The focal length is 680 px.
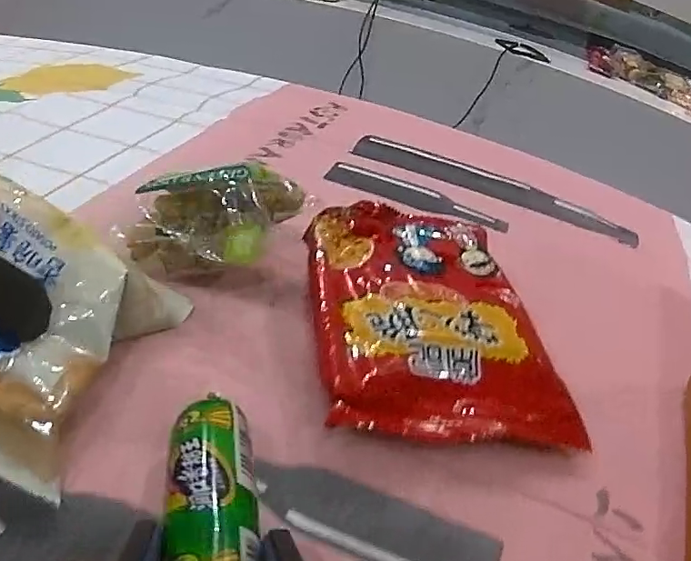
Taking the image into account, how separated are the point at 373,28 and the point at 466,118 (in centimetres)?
27.1

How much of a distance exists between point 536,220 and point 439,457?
7.75 inches

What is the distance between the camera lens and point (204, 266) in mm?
253

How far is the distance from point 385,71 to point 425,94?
9.7 centimetres

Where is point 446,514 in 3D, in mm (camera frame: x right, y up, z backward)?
(30, -64, -184)

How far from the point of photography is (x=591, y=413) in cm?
23.6

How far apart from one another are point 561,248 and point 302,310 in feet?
0.521

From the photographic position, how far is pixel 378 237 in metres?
0.256

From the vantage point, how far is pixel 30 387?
0.165 metres

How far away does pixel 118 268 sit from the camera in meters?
0.196

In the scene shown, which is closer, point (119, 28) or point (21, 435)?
point (21, 435)

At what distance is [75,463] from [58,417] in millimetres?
14

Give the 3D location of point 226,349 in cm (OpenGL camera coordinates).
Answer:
(-3.9, -2.3, -22.5)

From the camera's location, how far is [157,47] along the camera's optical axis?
1.564 m

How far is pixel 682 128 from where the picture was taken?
1.266 m

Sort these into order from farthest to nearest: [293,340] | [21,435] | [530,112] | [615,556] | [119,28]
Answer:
[119,28] > [530,112] > [293,340] > [615,556] > [21,435]

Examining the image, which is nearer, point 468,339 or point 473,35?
point 468,339

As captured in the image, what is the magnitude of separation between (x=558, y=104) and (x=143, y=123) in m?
1.141

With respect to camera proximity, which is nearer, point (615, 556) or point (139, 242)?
point (615, 556)

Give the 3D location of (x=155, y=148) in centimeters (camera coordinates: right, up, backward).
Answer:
(-10.0, 7.3, -35.7)

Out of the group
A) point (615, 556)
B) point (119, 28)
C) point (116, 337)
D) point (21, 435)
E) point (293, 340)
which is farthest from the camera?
point (119, 28)

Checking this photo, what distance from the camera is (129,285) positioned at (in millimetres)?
201

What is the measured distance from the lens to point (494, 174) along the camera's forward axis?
40.4 cm
